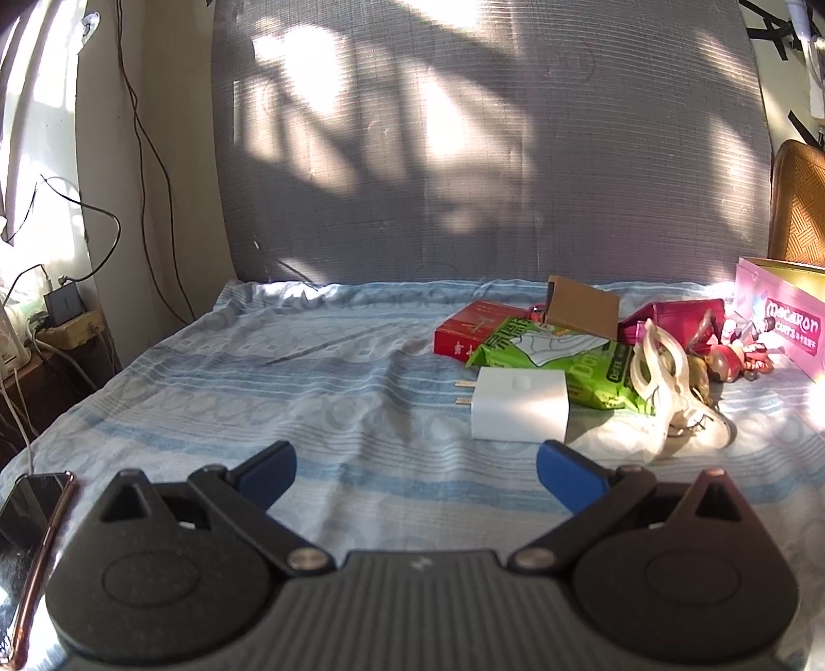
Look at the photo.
farther from viewpoint the white charger block @ (x=516, y=404) vs the blue patterned bedsheet @ (x=336, y=371)	The blue patterned bedsheet.
farther from camera (the red box @ (x=468, y=327) vs the grey padded backboard @ (x=594, y=141))	The grey padded backboard.
the white charger block @ (x=516, y=404) width	5.4 cm.
